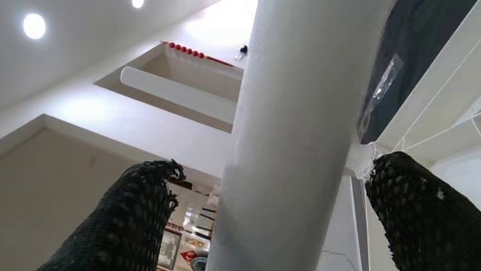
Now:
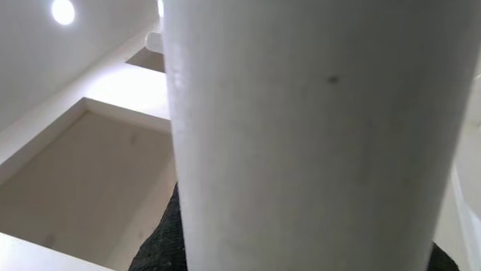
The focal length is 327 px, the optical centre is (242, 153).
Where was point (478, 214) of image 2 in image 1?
hidden
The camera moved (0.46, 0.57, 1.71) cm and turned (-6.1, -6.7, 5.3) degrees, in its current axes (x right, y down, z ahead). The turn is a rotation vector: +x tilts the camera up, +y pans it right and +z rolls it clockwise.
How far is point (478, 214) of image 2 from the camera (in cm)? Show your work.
Same point in image 1: hidden, so can't triangulate
Depth ≈ 27.3 cm
